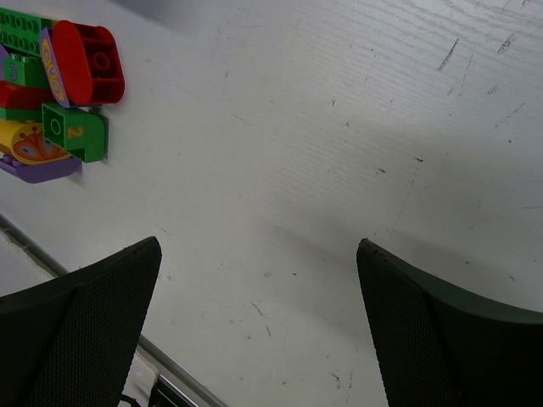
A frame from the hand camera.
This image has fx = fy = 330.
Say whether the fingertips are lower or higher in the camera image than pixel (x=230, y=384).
Higher.
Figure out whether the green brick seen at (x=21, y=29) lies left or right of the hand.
Left.
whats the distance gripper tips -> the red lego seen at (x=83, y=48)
About 22.3 centimeters.
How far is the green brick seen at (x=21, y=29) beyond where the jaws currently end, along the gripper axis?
About 21.8 centimeters.
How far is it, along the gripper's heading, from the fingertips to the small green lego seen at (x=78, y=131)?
About 15.2 centimeters.
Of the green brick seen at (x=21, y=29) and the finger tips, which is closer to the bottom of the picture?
The finger tips.
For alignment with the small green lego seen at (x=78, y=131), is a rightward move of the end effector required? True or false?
False.
